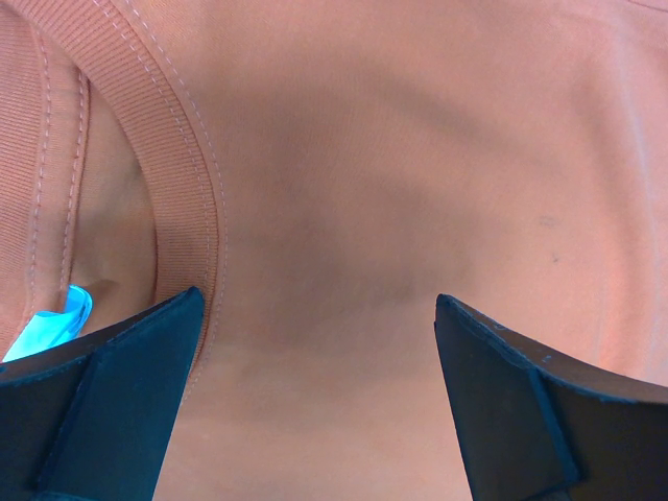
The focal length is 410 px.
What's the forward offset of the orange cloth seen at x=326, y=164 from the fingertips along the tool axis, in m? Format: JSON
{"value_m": 0.037}
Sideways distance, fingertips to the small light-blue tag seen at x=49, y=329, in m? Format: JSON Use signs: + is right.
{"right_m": -0.078}
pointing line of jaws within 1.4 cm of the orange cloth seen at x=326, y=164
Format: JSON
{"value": false}
